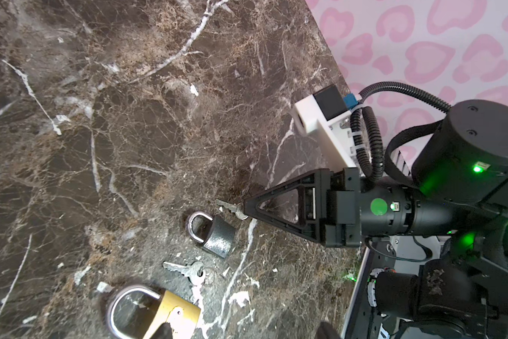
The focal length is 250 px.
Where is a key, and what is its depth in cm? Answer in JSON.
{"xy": [224, 204], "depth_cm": 27.3}
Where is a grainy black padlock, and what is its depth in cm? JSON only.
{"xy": [216, 240], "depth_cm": 24.8}
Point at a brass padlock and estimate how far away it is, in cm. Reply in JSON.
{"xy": [178, 311], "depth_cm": 21.2}
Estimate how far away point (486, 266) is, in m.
0.213
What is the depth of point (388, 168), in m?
0.236
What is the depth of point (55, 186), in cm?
18.5
